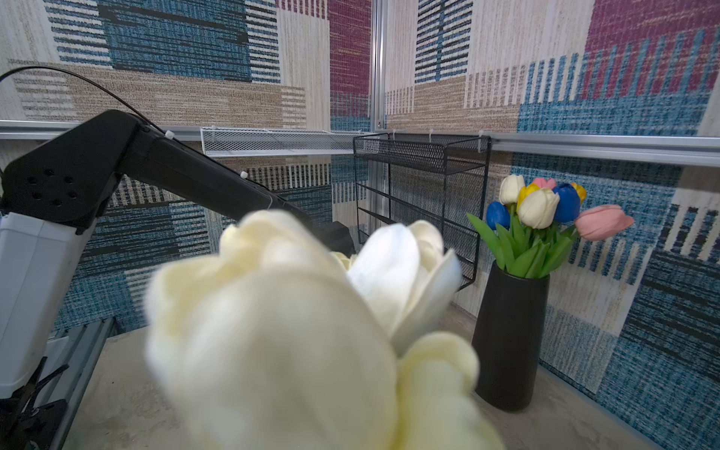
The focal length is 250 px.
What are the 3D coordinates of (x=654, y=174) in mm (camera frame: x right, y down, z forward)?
(408, -61, 346)

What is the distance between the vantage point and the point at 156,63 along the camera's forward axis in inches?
20.62

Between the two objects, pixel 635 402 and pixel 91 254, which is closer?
pixel 635 402

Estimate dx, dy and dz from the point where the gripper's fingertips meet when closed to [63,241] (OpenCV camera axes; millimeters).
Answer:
(-278, -33, 147)

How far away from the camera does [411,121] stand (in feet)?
2.305

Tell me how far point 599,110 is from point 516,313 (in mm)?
310

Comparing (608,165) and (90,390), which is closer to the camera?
(608,165)

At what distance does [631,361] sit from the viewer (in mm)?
394

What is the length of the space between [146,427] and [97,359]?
0.728ft

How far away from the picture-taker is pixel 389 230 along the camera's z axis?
8.6cm

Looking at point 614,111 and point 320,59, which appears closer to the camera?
point 614,111

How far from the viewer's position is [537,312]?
35.2 cm

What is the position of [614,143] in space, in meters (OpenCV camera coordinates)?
(0.344, -0.098, 0.338)

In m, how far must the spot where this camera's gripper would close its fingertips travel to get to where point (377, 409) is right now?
0.043

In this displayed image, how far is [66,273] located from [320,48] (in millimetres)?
675

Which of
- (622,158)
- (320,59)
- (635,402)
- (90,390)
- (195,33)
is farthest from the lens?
(320,59)

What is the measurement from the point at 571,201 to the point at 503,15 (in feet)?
1.218

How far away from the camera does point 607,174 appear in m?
0.387

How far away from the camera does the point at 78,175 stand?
0.235 metres

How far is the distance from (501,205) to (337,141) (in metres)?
0.476

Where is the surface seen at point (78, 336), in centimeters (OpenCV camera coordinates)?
(-59.3, 23.0, 54.1)

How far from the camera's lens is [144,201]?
57.6 cm

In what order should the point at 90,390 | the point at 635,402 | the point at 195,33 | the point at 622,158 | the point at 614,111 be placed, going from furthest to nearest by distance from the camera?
the point at 195,33 > the point at 90,390 > the point at 635,402 > the point at 614,111 > the point at 622,158

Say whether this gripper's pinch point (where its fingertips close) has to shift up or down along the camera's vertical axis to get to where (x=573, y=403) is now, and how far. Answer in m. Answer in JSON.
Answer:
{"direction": "down", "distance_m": 0.227}

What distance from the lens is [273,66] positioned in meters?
0.636

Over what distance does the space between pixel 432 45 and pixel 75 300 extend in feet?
3.209

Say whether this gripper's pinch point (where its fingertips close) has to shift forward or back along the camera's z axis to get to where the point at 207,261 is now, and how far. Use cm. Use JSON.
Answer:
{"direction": "back", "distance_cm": 2.9}
